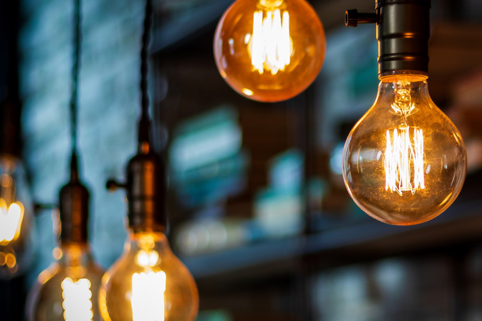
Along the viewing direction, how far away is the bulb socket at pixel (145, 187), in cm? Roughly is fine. I'd say 136 cm.
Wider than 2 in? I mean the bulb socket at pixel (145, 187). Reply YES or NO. NO
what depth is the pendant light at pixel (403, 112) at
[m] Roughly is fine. The camera is 1.01 m from the pendant light at pixel (403, 112).
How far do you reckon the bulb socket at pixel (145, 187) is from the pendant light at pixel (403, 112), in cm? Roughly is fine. Roughly 43 cm in a straight line.
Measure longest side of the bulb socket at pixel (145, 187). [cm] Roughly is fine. My estimate is 11 cm.
